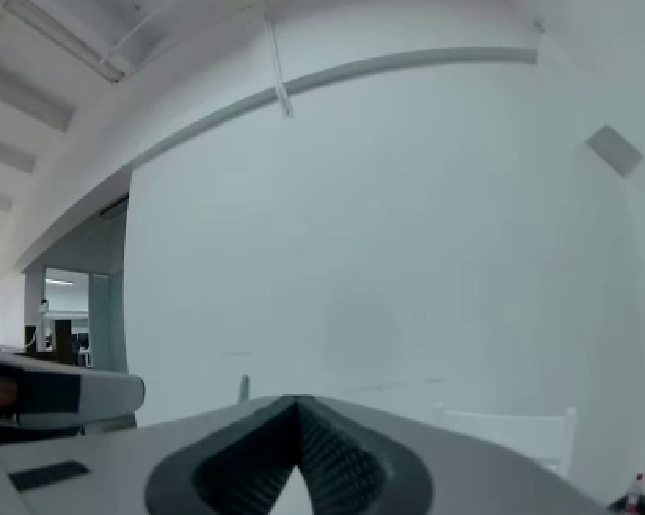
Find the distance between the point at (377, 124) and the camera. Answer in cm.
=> 84 cm
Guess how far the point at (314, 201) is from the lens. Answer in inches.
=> 33 in
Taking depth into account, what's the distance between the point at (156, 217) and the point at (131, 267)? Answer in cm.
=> 30 cm
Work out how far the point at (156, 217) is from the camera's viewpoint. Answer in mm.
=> 1023 mm
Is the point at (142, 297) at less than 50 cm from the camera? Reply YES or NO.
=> NO
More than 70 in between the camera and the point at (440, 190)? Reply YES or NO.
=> NO
